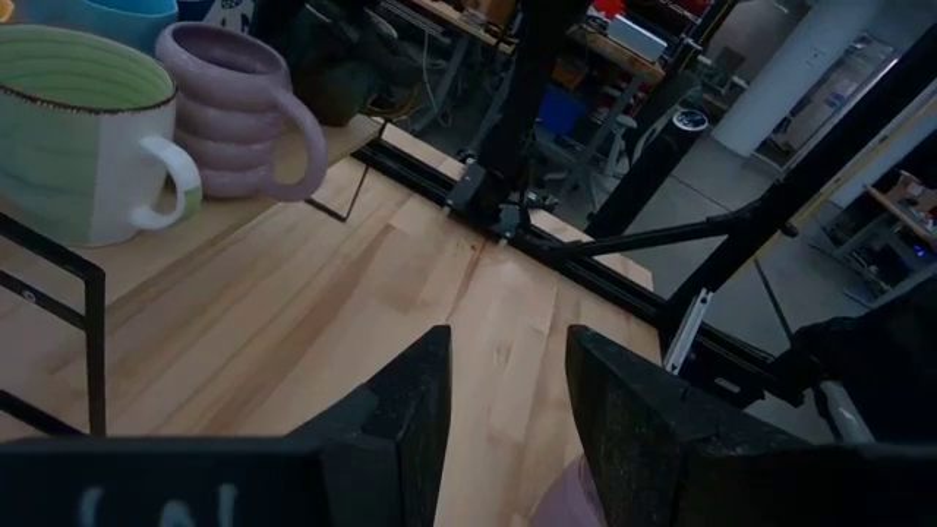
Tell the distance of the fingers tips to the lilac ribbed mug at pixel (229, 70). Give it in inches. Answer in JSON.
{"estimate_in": 11.9}
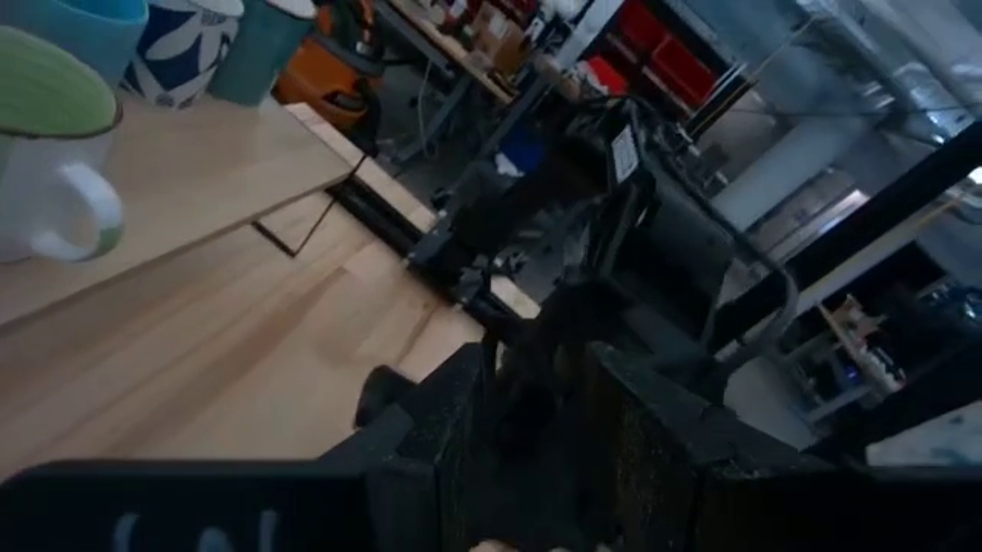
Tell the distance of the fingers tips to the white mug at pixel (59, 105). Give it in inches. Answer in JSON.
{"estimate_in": 12.0}
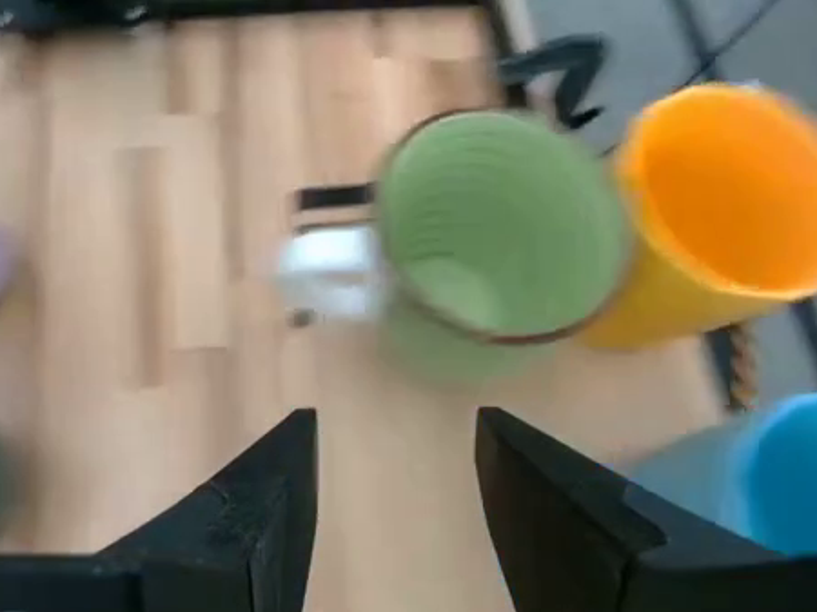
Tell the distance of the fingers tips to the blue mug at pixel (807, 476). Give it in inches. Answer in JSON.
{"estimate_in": 7.4}
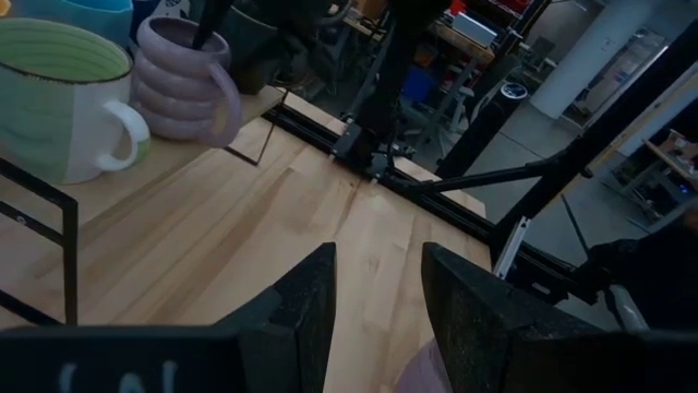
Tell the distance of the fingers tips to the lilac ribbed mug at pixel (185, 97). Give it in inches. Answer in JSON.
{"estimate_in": 12.3}
